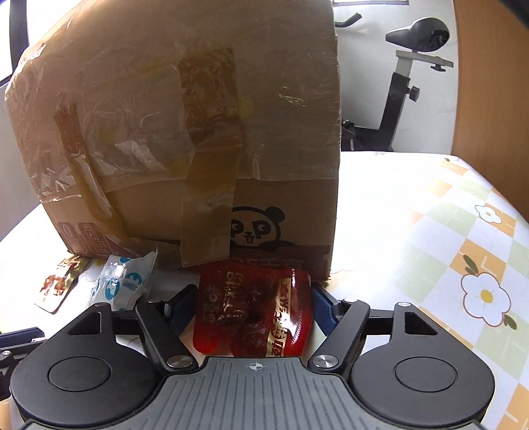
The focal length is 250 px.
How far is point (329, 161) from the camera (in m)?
0.121
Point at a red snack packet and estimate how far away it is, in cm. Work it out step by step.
Position in the image: (252, 311)
Opposite edges: (196, 305), (312, 317)
Size in pixels = sqrt((312 - 196)^2 + (317 - 305)^2) = 117 px
Actual size: about 6.1 cm
Depth = focal length * actual size / size in pixels = 250 * 6.1 / 117 = 13.0 cm
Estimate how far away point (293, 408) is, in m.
0.043
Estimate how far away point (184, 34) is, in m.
0.087
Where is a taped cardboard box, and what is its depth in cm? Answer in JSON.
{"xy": [181, 127], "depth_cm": 11.9}
